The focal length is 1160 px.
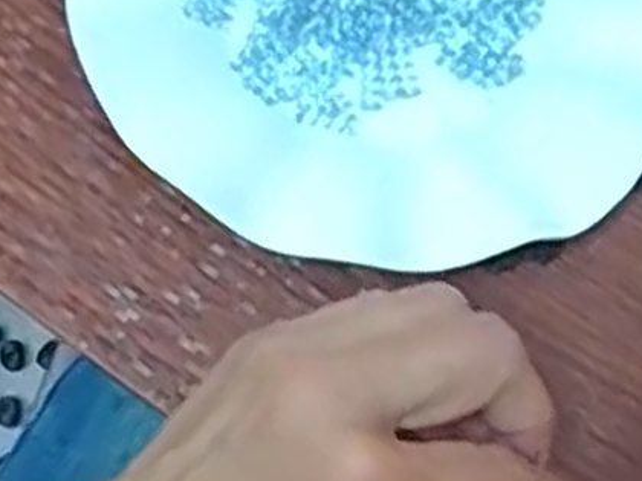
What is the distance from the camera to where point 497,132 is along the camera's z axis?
13.69 inches

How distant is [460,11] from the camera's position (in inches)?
14.10

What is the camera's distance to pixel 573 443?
1.102ft

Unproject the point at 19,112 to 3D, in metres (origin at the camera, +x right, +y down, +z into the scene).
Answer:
(-0.091, -0.039, 0.350)

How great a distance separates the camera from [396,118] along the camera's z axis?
0.350 metres

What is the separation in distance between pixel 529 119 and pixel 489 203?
3.2 centimetres

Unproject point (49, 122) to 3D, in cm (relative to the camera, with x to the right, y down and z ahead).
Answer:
(-8.2, -3.6, 35.0)

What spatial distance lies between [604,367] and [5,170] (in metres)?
0.186

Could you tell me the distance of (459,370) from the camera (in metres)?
0.261

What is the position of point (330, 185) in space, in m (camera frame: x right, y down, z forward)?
(0.003, -0.016, 0.336)

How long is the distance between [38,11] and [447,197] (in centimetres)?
13.8

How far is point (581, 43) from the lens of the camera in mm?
352

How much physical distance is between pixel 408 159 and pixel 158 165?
7.5 centimetres

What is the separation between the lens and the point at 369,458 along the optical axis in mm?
238

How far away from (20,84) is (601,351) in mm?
192

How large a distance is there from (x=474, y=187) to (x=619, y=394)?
0.243ft

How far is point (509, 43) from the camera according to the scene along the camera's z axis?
35.7 centimetres

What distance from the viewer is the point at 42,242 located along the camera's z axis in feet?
1.125
